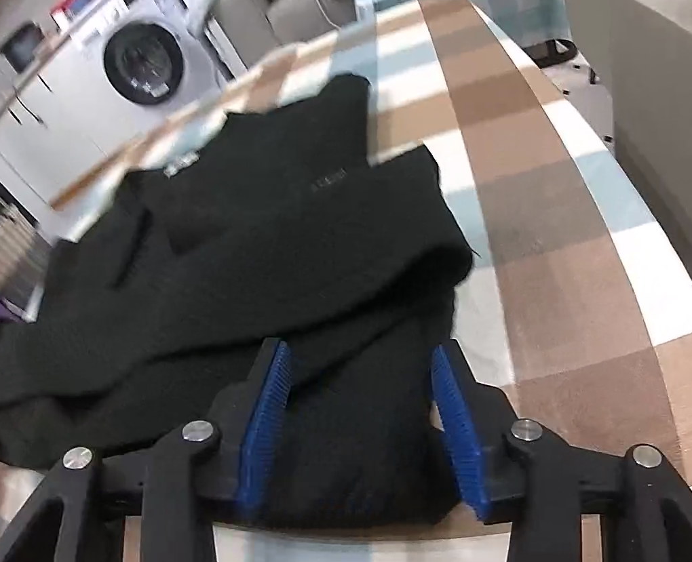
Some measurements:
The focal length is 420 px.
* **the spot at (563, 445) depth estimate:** 71 mm
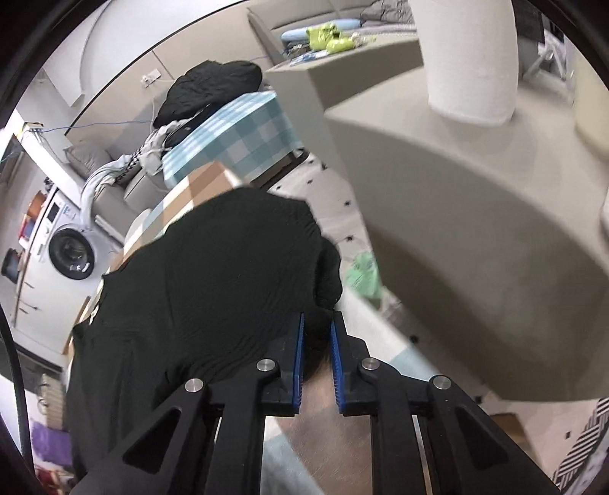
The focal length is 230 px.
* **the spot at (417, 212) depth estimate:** 191 mm
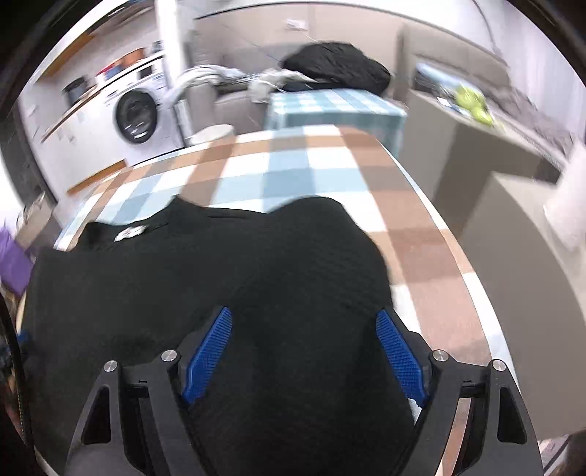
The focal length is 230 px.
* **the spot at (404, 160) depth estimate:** 850 mm
